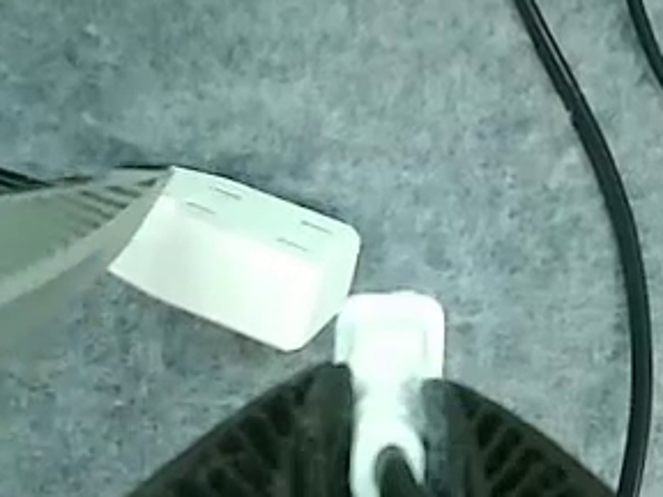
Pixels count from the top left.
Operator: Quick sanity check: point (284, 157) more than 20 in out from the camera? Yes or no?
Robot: no
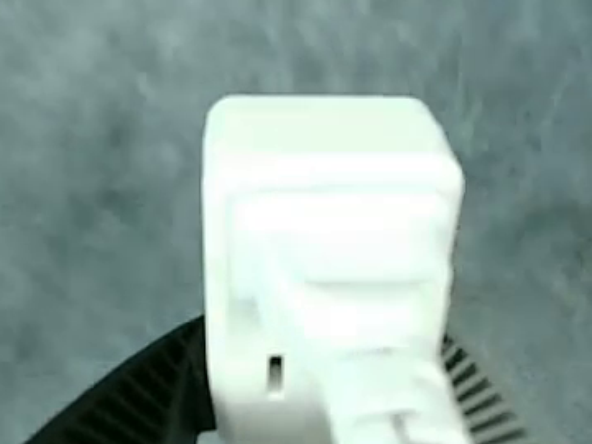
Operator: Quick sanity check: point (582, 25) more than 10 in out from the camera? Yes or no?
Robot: no
